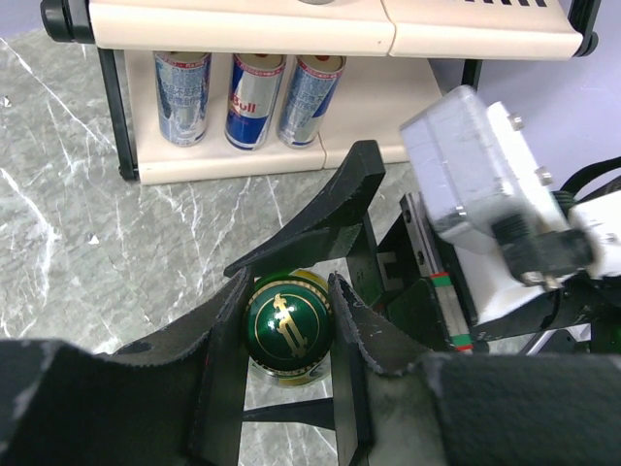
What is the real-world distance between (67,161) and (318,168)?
0.302 meters

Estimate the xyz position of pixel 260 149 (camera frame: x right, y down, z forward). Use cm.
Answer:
(-6.1, -10.7, 47.6)

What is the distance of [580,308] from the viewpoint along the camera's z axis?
0.187 m

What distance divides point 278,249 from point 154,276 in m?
0.261

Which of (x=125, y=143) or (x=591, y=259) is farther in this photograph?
(x=125, y=143)

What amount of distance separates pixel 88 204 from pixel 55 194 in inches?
1.40

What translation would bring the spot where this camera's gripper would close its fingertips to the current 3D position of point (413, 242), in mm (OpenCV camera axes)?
(52, -15, 20)

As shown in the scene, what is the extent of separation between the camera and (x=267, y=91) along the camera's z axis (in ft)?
1.256

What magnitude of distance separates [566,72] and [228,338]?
65.0 centimetres

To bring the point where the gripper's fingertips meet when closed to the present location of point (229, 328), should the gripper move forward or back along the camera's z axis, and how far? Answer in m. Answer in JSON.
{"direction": "back", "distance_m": 0.056}

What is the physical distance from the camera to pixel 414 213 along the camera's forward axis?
16.9 cm

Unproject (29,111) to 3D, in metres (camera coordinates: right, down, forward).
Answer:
(-0.326, -0.145, 0.438)

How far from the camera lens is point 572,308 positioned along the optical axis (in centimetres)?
18.5

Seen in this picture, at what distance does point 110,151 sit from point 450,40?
0.389 meters

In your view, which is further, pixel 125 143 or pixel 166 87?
pixel 125 143

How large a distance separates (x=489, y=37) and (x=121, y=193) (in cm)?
41.9

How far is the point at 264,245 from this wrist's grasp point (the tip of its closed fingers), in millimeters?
70

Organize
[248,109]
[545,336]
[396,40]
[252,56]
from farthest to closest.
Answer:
[545,336], [248,109], [252,56], [396,40]

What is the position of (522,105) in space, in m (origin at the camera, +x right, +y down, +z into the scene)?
(0.345, -0.211, 0.609)

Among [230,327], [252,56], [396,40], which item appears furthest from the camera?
[252,56]

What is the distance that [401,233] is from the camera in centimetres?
19.5

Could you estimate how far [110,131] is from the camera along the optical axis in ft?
1.501

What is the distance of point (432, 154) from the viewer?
4.44 inches

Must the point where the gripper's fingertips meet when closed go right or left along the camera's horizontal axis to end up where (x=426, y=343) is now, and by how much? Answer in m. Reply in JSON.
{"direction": "right", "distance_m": 0.054}

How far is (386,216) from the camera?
1.728 ft

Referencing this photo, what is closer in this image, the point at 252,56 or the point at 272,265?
the point at 272,265

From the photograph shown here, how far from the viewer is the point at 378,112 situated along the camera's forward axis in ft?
1.821
